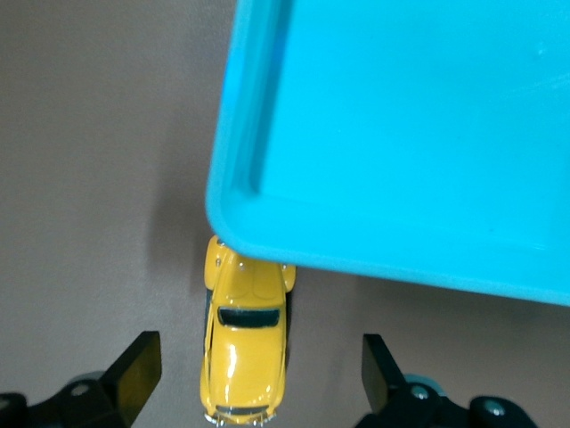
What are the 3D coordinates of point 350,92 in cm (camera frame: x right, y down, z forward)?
(3.5, -6.9, 19.2)

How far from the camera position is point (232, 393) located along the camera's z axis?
17.4 cm

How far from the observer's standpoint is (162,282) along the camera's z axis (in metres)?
0.192

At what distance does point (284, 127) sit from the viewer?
18.9 cm

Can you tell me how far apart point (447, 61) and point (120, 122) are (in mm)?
185

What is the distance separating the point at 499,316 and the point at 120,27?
27.9 cm

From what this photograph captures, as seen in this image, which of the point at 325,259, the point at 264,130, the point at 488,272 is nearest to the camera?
the point at 325,259

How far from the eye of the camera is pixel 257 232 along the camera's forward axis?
132 millimetres

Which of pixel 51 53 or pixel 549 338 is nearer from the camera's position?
pixel 51 53

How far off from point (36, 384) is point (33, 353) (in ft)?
0.060

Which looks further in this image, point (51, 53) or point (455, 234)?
point (455, 234)

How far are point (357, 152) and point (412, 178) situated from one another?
0.037 meters

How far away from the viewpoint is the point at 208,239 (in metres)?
0.193

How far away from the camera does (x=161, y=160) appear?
185 millimetres

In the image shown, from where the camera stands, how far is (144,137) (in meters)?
0.182

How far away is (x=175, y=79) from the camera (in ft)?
0.591

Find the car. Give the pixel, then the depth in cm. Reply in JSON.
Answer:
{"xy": [247, 345], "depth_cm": 17.2}

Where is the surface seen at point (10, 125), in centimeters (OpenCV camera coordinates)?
(-14.1, -4.6, 17.3)
